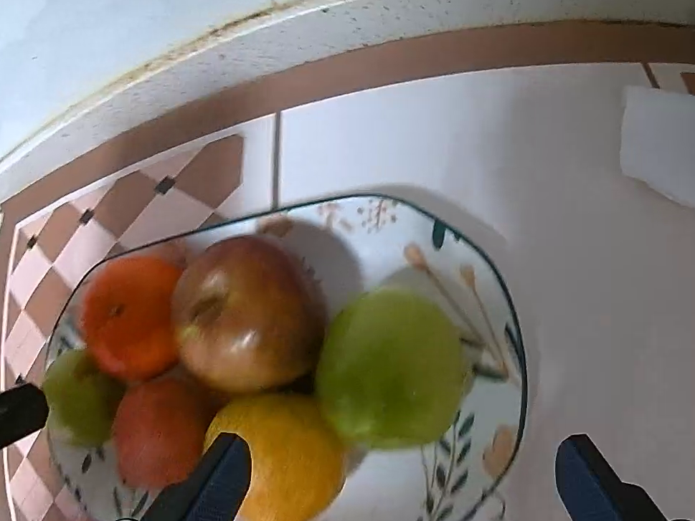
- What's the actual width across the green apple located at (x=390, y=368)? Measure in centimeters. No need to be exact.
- About 5 cm.
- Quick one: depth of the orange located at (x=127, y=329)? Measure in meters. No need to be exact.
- About 0.17 m.
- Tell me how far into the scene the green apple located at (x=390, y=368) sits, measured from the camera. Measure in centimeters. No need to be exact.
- About 14 cm.
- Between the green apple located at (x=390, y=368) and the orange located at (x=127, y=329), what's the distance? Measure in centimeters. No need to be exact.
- About 12 cm.
